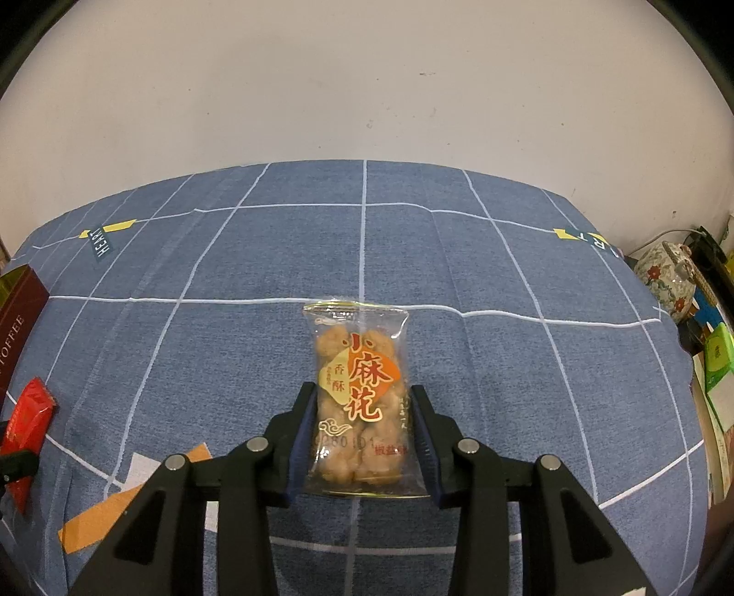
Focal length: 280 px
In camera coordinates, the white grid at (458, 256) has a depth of 0.20 m.
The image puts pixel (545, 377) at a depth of 0.13 m.
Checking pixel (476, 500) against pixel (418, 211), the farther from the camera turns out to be pixel (418, 211).
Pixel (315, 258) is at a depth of 0.19 m.
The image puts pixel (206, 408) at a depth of 0.12 m.
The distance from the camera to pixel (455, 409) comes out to 0.12 m.
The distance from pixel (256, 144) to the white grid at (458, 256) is 0.30 m.
